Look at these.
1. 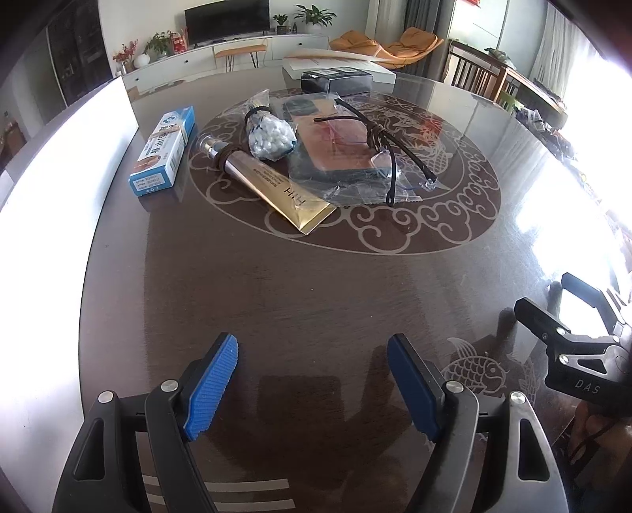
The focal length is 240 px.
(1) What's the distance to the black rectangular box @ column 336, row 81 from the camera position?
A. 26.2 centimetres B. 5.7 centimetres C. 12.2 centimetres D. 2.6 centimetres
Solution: A
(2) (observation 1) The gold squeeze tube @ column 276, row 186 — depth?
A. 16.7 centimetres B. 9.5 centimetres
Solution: A
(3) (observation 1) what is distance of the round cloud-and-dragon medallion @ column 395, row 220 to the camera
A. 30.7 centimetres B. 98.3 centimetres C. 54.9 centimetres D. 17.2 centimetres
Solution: D
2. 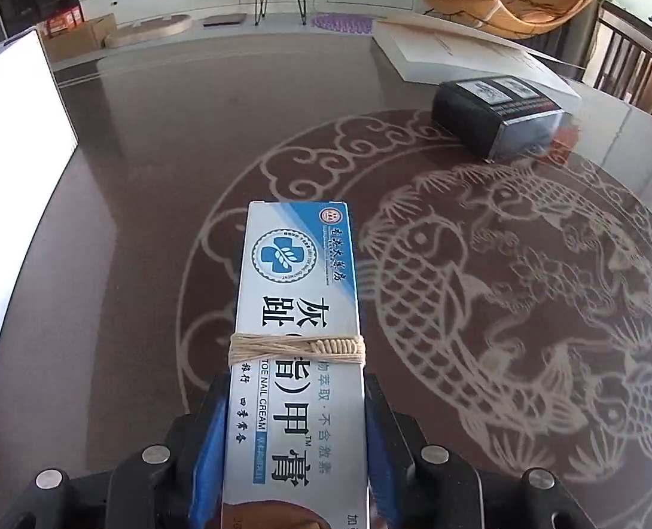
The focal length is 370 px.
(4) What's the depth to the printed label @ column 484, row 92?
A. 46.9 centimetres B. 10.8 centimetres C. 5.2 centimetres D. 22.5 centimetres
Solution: D
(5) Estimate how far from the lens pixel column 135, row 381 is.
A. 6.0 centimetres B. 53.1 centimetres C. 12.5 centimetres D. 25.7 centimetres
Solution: C
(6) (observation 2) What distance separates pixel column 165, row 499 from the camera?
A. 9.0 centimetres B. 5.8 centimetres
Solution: B
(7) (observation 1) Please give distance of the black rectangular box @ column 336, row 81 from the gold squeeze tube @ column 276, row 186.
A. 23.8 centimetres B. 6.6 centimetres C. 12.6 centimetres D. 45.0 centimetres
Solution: A
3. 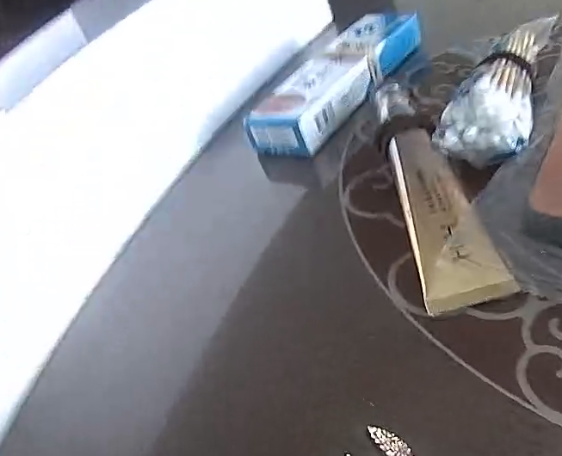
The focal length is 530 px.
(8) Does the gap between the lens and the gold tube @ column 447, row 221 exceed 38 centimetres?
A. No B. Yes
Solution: A
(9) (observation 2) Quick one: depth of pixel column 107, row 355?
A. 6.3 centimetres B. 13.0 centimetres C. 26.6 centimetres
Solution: B
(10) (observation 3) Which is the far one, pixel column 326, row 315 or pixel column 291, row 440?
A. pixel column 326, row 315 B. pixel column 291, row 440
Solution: A
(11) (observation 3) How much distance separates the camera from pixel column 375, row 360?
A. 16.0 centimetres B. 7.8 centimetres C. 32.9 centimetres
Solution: A
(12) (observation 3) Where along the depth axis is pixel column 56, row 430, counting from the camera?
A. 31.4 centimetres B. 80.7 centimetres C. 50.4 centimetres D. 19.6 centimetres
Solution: D
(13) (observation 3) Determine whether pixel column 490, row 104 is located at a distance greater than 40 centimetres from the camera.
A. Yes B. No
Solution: B
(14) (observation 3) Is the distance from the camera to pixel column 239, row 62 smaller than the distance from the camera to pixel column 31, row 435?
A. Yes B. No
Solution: B
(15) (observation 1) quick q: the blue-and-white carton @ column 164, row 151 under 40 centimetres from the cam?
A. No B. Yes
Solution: B
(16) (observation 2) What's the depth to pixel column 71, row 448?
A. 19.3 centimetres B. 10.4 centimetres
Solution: B
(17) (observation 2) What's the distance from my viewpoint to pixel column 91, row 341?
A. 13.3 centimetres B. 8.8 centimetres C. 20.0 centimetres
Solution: A
